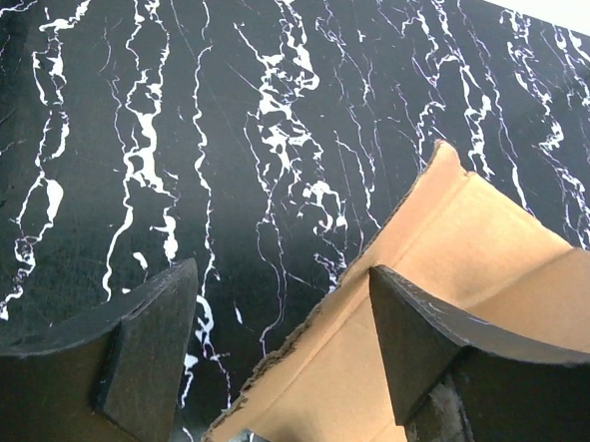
If I'm looking through this camera, how far away is pixel (263, 438)? Answer in cm. Digits only.
=> 22.1
How far does pixel (107, 24) lie from the point of view of this shot? Answer in cm. Digits only.
=> 29.3
What's the range from the camera to pixel (5, 247)? Answer in cm. Digits only.
=> 21.1
Can you see whether pixel (79, 141) or pixel (84, 320) is farther from the camera?
=> pixel (79, 141)
How far off is pixel (244, 323) from whoever took this picture? Answer in cm. Digits only.
=> 24.2
How far is pixel (102, 285) from me, looking through this camera? Answer in cm. Digits only.
=> 22.2
